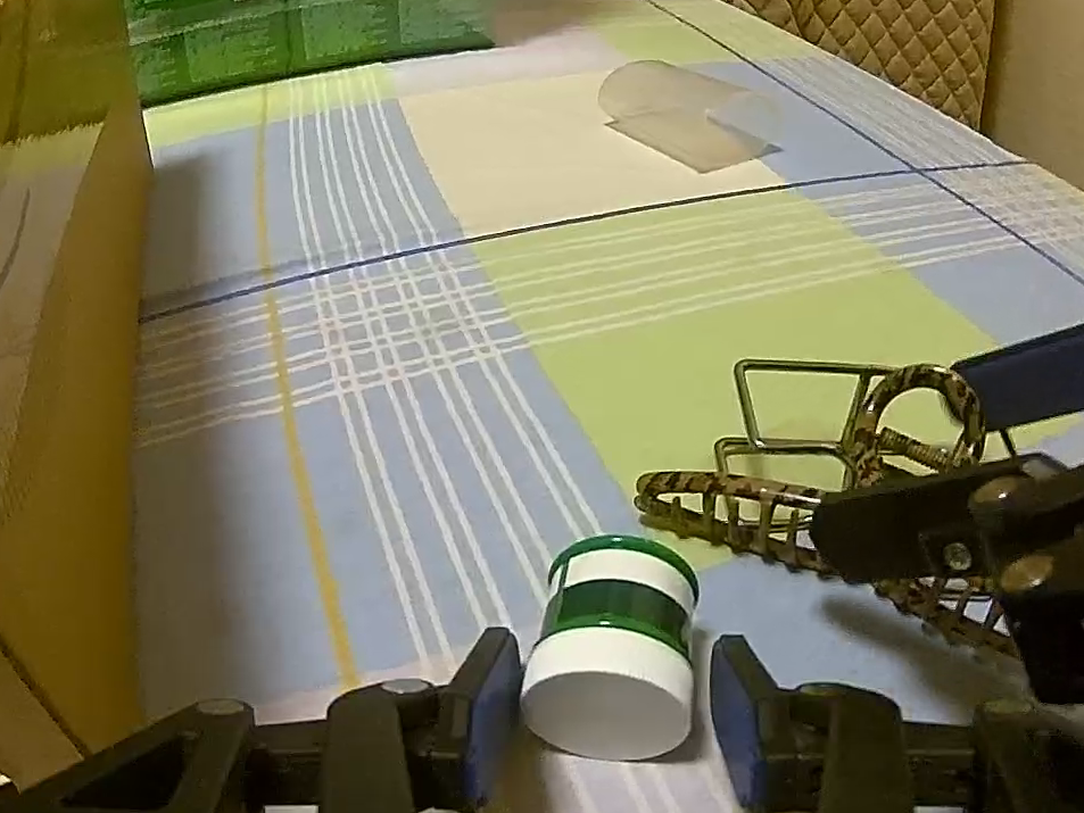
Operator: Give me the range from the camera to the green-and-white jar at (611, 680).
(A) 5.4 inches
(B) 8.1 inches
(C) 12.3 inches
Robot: (A) 5.4 inches
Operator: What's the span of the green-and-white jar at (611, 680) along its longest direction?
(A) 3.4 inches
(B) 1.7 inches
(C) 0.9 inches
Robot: (B) 1.7 inches
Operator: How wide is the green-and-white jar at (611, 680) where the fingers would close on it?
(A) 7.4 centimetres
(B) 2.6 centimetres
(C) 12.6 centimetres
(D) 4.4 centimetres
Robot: (B) 2.6 centimetres
